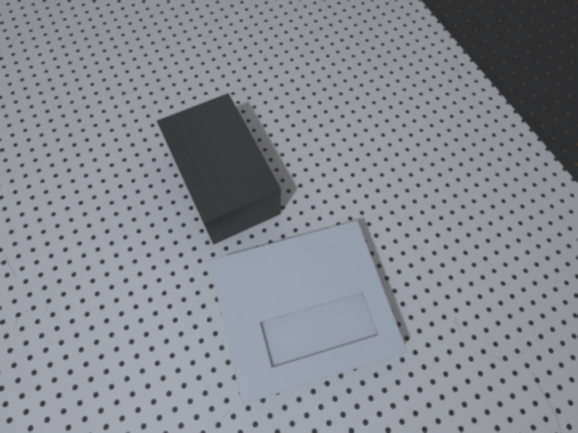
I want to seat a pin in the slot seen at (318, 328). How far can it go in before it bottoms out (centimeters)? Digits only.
0.4
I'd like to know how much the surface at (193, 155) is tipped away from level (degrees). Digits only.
0
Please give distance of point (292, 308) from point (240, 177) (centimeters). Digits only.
7.9
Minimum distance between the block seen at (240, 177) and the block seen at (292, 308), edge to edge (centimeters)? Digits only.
1.8
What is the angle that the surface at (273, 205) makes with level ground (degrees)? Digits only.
90
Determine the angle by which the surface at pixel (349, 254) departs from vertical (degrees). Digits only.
90
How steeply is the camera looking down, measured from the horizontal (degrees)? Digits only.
68
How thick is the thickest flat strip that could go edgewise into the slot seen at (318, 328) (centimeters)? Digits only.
2.4
